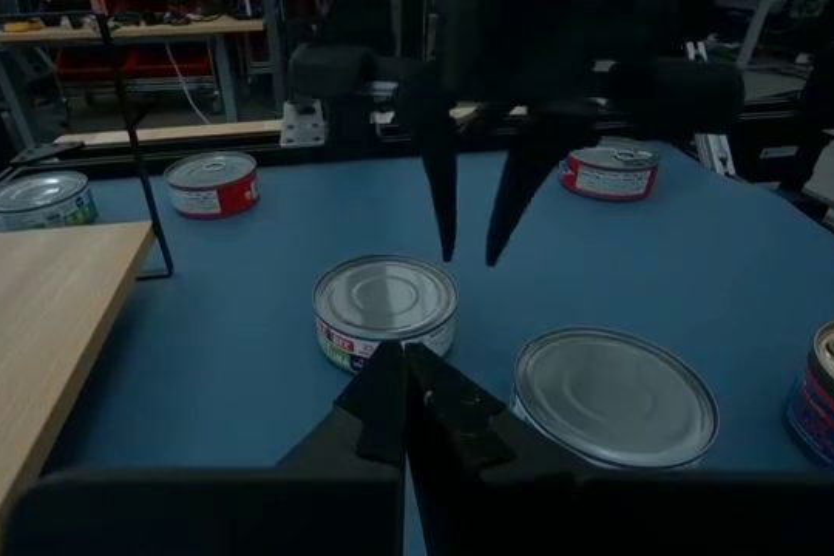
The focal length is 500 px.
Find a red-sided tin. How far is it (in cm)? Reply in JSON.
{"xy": [212, 178], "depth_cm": 45.0}
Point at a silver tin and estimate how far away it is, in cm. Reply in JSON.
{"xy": [610, 394], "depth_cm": 23.3}
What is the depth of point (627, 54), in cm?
17.7
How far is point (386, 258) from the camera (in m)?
0.320
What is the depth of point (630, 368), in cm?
24.4
